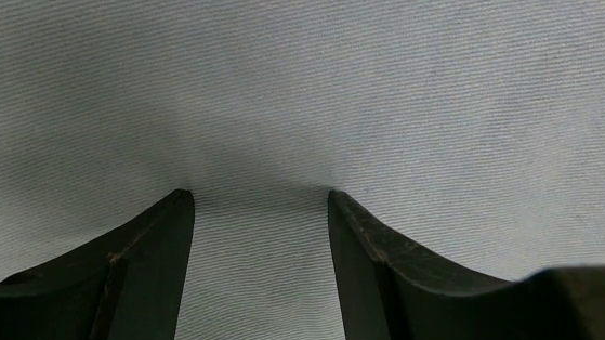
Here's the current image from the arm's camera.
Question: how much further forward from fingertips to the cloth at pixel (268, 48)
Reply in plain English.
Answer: Only counting the approach direction, the cloth at pixel (268, 48) is forward of the fingertip plane by 1.0 in.

